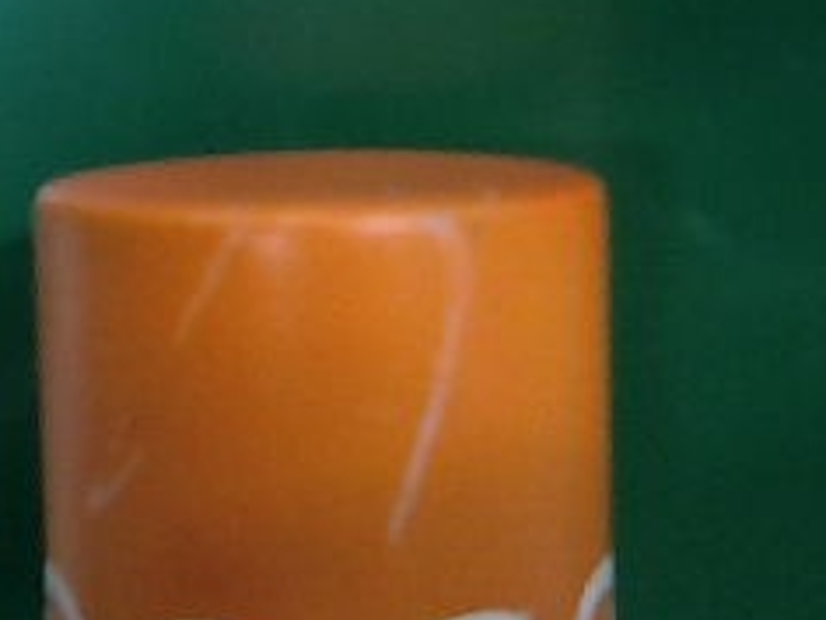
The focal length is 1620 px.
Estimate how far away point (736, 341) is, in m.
0.16
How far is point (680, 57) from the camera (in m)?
0.15
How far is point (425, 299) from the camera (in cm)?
11.0
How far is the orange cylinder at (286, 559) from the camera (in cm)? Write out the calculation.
Actual size: about 4.2 cm
Edges: (50, 563), (607, 555)
Size in the image = sqrt((607 - 50)^2 + (563 - 555)^2) = 557 px
Distance = focal length * actual size / size in the image = 1620 * 4.2 / 557 = 12.2 cm
